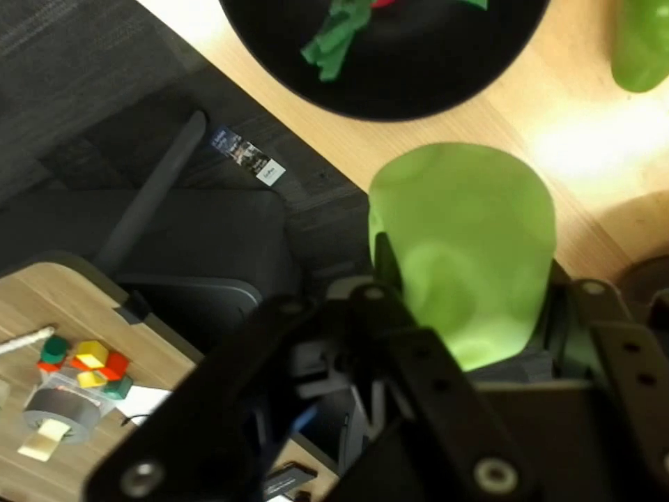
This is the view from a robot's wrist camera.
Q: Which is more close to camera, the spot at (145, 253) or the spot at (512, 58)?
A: the spot at (512, 58)
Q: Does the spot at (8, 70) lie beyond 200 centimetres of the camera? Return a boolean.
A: false
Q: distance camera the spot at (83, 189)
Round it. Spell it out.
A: one hundred seventy-one centimetres
